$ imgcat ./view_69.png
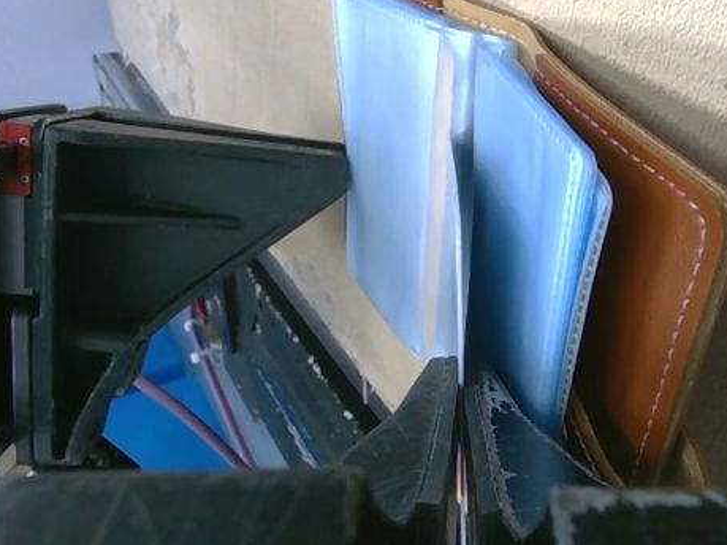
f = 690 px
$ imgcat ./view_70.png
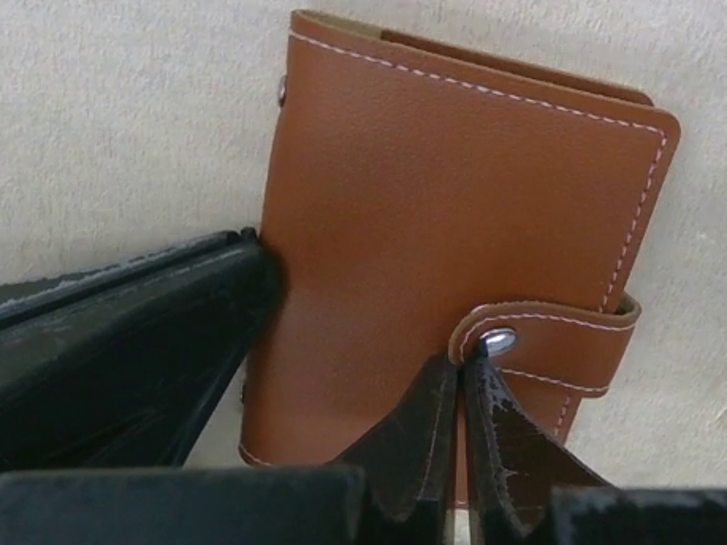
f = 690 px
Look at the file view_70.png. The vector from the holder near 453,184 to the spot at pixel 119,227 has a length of 8 centimeters.
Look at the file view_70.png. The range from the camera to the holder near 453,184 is 14 centimeters.
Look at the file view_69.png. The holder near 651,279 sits 11 centimeters from the camera.
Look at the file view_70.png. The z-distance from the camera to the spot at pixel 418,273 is 15 centimeters.
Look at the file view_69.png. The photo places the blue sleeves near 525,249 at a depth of 13 centimeters.
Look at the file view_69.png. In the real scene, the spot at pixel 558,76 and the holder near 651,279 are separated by 4 centimeters, point to point.
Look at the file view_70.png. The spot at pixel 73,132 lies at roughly 16 centimeters from the camera.
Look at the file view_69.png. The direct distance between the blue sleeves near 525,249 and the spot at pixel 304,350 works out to 23 centimeters.
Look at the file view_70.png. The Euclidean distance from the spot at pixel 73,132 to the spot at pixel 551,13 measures 10 centimeters.
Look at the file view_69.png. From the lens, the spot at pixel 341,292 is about 28 centimeters away.
